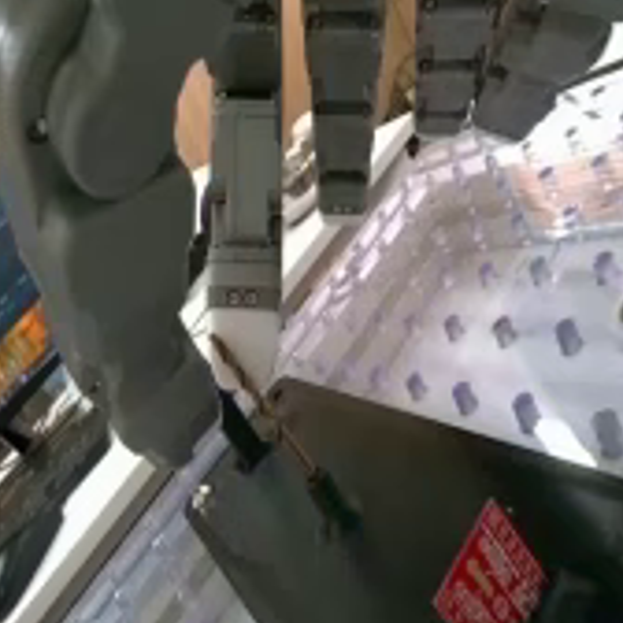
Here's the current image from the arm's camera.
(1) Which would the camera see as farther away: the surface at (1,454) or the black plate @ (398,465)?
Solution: surface at (1,454)
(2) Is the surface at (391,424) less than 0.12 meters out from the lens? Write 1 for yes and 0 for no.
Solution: 0
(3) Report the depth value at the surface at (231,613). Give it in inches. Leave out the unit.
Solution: 7.1
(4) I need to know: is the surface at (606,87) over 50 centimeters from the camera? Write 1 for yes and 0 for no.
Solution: 0
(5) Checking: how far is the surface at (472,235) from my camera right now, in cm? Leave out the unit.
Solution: 23.8
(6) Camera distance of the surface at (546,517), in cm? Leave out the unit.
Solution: 11.0
